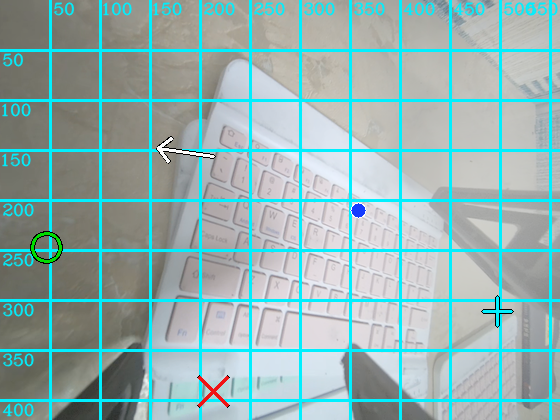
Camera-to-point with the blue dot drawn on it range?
18 cm
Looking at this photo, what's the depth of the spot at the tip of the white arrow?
10 cm
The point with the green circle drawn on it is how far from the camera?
8 cm
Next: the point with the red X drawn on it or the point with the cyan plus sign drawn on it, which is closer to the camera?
The point with the red X drawn on it
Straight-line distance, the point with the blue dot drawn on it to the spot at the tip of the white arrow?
14 cm
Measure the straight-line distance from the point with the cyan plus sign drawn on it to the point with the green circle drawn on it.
49 cm
